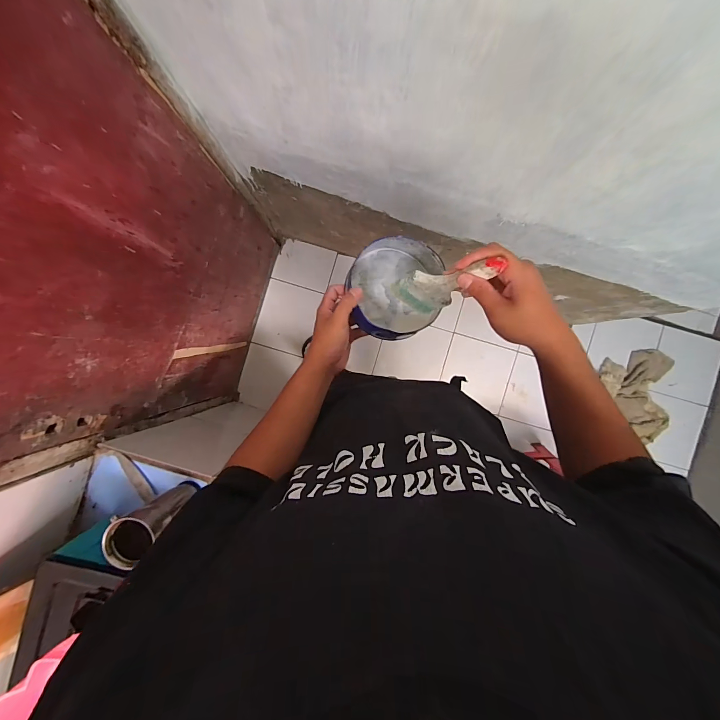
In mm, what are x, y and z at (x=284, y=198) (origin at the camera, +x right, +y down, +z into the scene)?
(-238, -508, 1050)

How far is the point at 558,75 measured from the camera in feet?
1.339

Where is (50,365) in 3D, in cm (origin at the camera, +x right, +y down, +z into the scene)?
(-49.7, 0.9, 53.5)

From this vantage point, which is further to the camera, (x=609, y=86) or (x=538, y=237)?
(x=538, y=237)

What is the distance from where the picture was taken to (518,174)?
60.6 centimetres

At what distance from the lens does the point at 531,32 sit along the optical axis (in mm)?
371

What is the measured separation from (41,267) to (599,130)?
812 mm

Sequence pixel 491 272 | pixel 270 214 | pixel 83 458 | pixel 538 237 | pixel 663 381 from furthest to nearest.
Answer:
pixel 663 381
pixel 270 214
pixel 538 237
pixel 83 458
pixel 491 272

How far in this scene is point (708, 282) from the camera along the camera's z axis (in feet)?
2.557

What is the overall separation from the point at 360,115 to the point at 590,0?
1.128 feet

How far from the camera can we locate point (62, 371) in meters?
0.558

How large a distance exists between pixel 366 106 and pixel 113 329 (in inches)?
23.86

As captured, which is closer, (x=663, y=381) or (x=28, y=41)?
(x=28, y=41)

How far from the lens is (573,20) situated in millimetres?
345

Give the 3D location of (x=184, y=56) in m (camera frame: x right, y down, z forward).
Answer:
(-0.300, -0.521, 0.572)

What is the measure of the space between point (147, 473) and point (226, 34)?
791 millimetres

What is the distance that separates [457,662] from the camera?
0.309 meters

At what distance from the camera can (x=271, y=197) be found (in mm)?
1063

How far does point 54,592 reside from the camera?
0.524 meters

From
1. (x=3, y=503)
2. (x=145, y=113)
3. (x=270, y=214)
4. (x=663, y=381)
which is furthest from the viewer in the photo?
(x=663, y=381)

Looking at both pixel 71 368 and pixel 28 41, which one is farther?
pixel 71 368

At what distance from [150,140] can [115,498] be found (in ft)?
2.325

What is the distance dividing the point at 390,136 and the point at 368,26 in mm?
192
